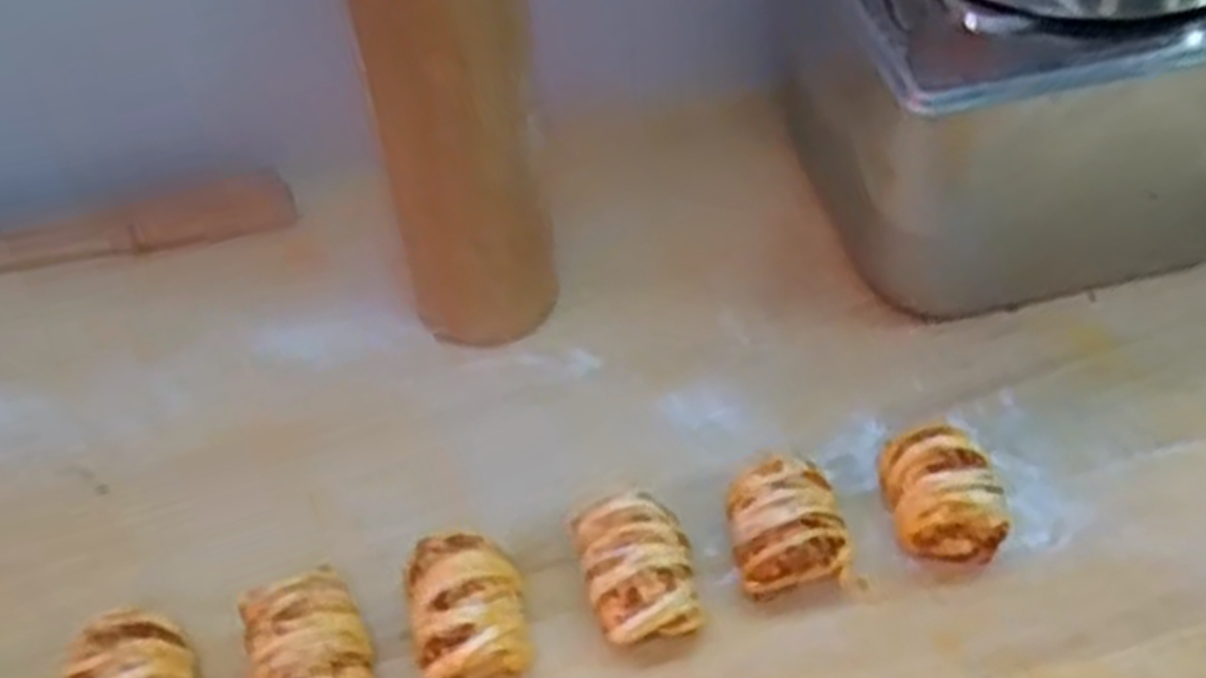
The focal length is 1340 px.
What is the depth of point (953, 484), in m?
0.65
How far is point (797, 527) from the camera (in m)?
0.65
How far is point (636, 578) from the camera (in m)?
0.63
